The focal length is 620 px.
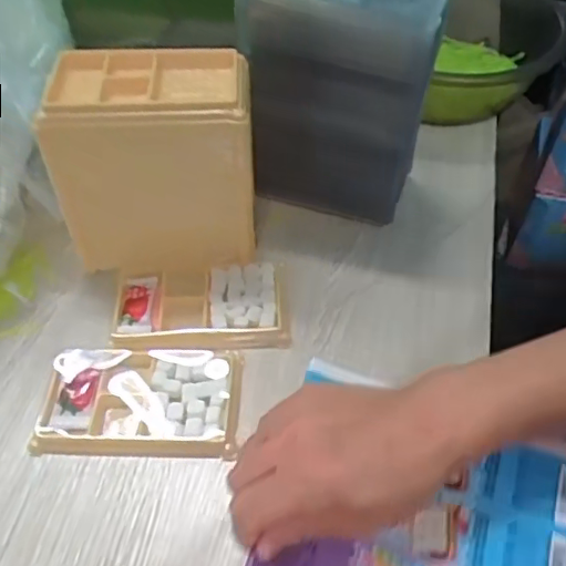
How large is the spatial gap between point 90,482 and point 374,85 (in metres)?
0.334

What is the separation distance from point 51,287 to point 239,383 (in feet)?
0.624

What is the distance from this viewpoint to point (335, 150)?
1.660 feet

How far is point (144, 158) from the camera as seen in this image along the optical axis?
1.414 ft

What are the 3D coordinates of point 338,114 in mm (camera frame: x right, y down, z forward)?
(43, -130, 480)

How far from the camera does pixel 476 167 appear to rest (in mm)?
580

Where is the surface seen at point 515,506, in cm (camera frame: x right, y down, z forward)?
(13.3, 12.8, 35.3)

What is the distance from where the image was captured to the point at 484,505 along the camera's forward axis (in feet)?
1.156

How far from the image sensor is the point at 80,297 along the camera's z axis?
498mm

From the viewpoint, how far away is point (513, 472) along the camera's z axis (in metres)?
0.362

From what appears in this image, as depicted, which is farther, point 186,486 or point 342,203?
point 342,203

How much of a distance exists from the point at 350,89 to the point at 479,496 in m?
0.291

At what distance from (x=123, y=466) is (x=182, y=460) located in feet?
0.127

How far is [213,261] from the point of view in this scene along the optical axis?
50.3cm

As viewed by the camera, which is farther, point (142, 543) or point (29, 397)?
point (29, 397)

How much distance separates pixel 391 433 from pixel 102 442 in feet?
0.671

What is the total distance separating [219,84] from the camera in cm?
43.3

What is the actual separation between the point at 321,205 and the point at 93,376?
24.0 cm

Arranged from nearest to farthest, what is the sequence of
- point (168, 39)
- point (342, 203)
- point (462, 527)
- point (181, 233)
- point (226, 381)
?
1. point (462, 527)
2. point (226, 381)
3. point (181, 233)
4. point (342, 203)
5. point (168, 39)

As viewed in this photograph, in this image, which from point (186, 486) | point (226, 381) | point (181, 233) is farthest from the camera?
point (181, 233)

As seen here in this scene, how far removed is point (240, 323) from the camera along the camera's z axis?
465mm

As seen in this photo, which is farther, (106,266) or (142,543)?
(106,266)

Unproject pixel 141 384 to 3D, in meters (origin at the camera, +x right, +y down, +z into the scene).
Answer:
(-0.100, 0.072, 0.434)
